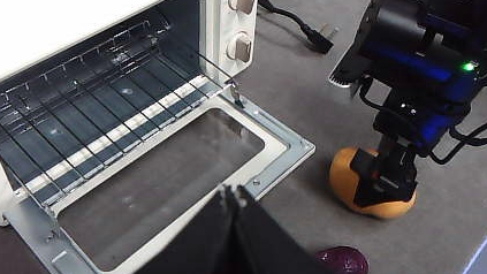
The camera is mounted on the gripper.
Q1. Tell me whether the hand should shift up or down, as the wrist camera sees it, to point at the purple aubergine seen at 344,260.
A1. down

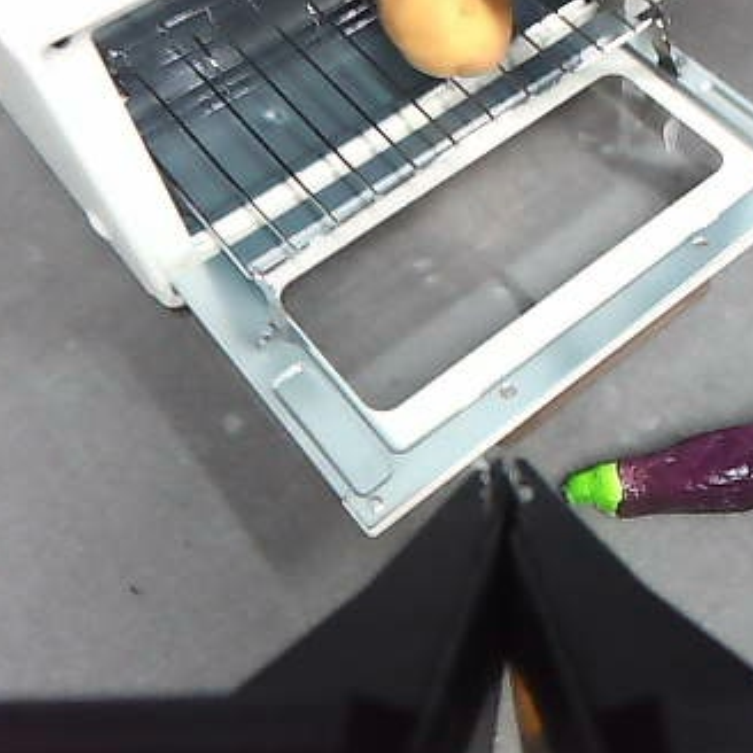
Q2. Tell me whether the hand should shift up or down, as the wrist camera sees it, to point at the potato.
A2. up

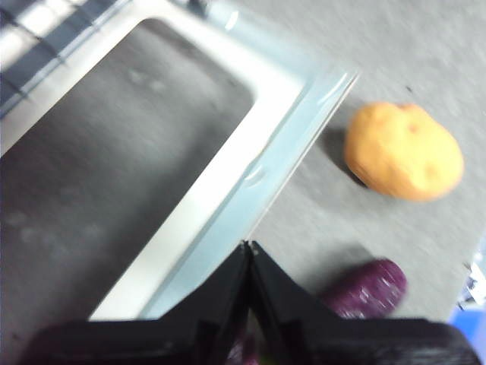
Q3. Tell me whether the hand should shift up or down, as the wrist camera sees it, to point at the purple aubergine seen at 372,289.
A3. down

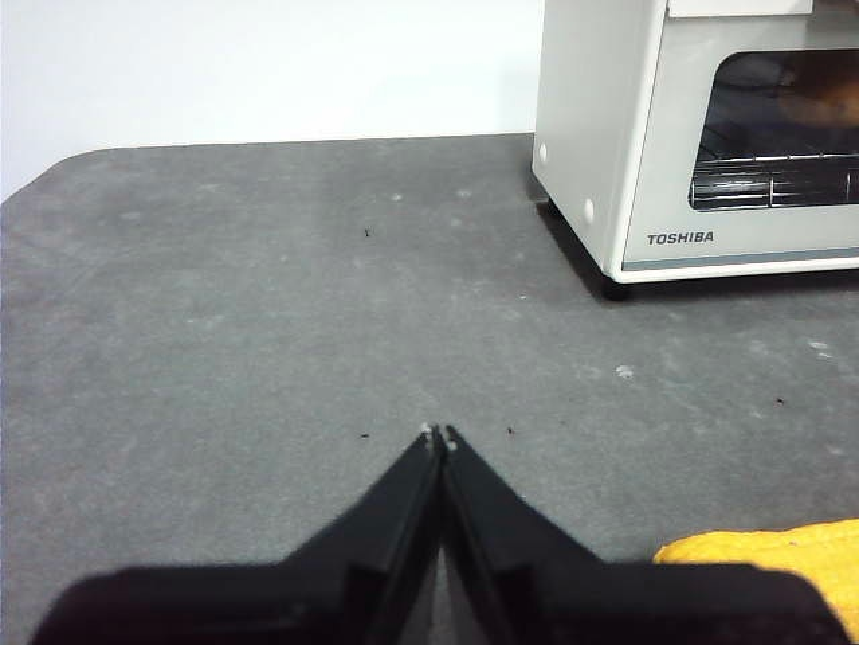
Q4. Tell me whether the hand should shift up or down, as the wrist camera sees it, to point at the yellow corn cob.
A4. down

